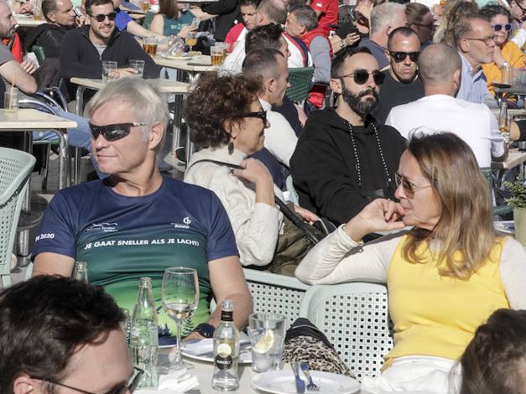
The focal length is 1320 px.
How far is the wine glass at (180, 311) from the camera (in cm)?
386.1
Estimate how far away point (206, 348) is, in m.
3.782
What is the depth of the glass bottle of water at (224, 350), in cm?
353.9
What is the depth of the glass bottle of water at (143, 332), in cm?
358.2
